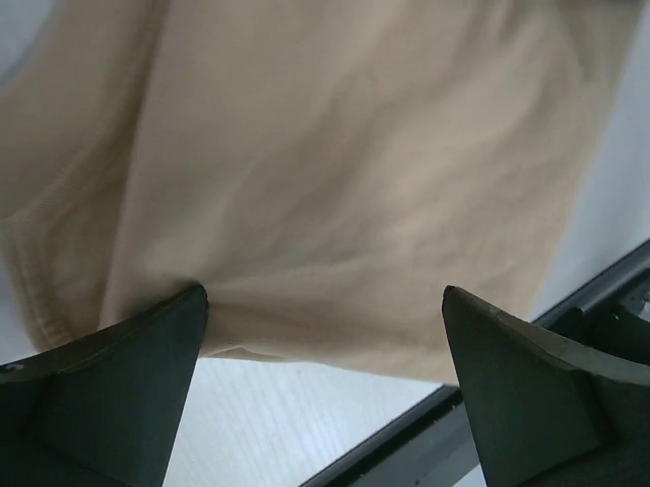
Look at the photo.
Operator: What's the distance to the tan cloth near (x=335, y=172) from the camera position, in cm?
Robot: Maybe 15.9 centimeters.
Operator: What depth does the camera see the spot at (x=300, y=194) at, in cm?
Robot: Roughly 15.4 centimeters.
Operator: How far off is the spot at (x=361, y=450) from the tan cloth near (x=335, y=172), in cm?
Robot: 21.8 centimeters
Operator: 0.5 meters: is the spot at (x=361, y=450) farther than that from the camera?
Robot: no
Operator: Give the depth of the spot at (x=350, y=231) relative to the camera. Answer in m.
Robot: About 0.171 meters.
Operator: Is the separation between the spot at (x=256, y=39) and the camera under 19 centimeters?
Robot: yes
